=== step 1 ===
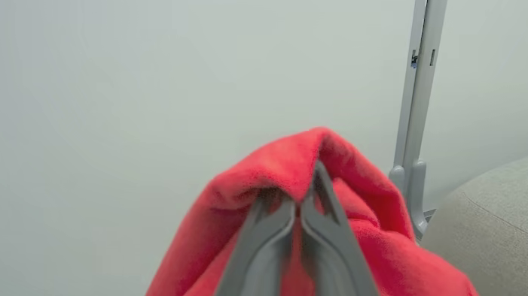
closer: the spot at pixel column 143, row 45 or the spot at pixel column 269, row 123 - the spot at pixel column 143, row 45
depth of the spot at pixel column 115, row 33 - 50.0 cm
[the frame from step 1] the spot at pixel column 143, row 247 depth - 64.1 cm
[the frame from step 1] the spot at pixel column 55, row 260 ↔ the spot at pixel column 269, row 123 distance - 40.6 cm
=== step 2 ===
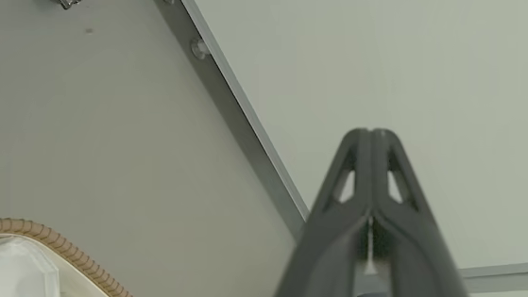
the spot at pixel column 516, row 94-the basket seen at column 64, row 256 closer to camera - the basket seen at column 64, row 256
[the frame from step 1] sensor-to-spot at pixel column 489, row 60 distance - 82.0 cm
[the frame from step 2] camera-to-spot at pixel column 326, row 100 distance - 72.8 cm
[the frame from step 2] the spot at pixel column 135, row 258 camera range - 65.4 cm
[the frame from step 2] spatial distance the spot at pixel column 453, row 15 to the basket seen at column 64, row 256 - 51.0 cm
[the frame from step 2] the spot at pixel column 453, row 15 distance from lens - 57.2 cm
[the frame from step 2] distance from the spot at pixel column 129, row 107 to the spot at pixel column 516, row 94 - 54.5 cm
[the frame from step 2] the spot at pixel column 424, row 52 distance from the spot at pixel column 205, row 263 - 46.4 cm
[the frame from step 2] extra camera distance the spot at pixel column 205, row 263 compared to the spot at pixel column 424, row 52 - 14.2 cm
